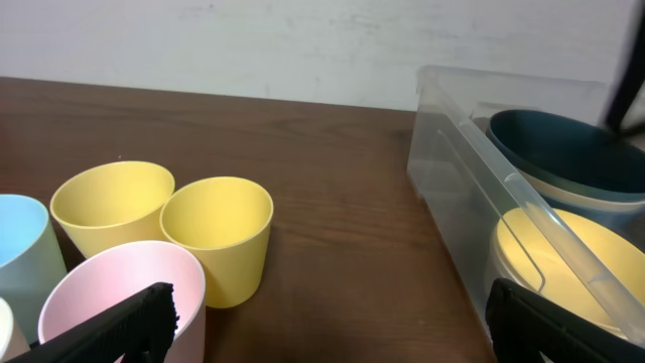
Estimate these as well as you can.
If horizontal pixel positions are counted from the image's left edge, is the yellow cup @ (218, 212)'s value smaller or larger than the gripper's?
Smaller
In the camera view, which side of the yellow cup @ (218, 212), right or left, faces away from the gripper?
Left
